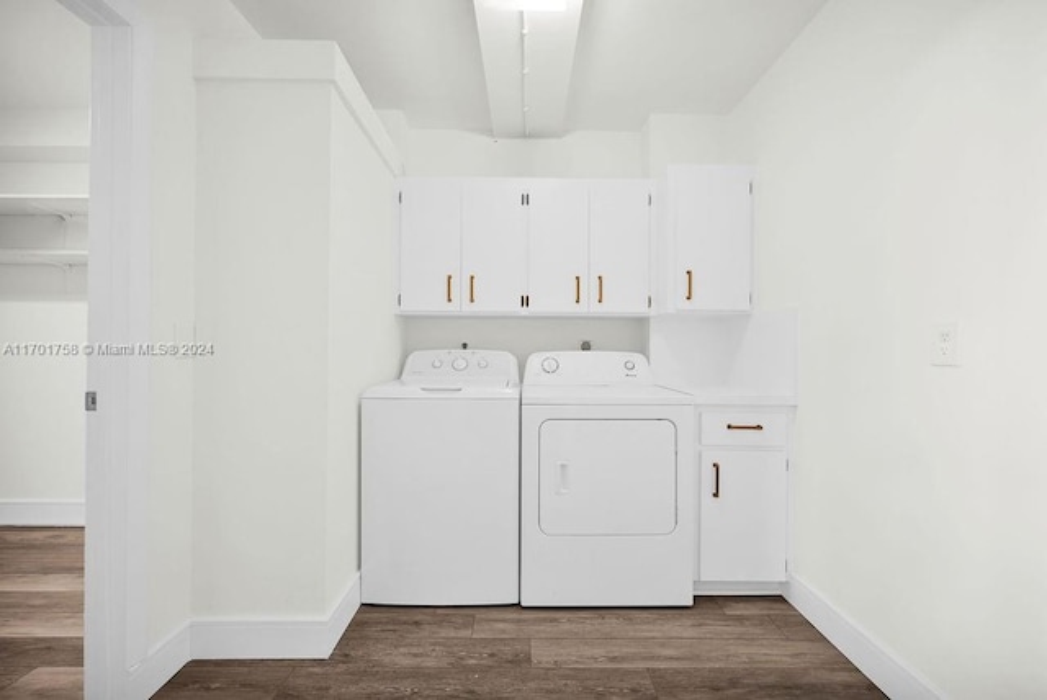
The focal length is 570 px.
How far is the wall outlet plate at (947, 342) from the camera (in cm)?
161.3
